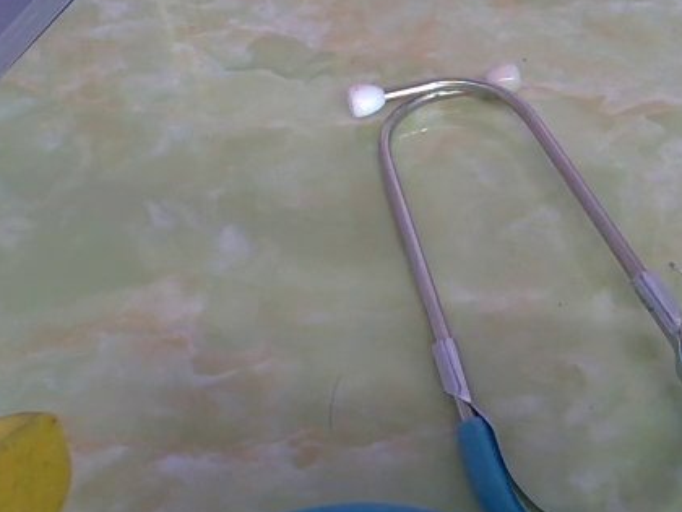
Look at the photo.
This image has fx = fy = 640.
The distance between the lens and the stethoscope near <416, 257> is 19.7 centimeters.
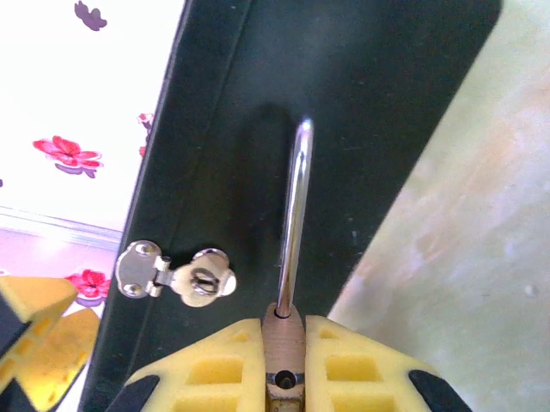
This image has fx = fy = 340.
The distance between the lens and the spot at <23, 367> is 18.0 centimeters.
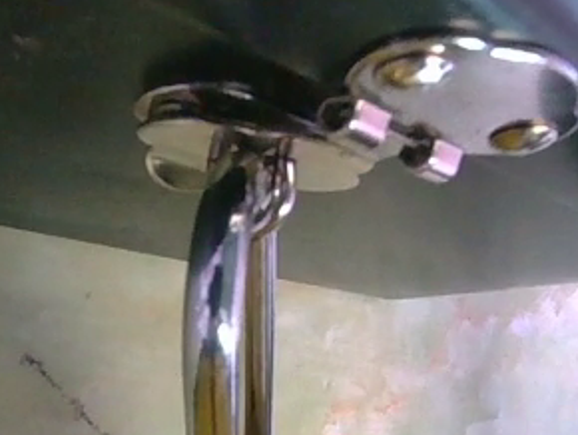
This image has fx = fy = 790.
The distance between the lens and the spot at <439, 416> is 20.4 centimeters.
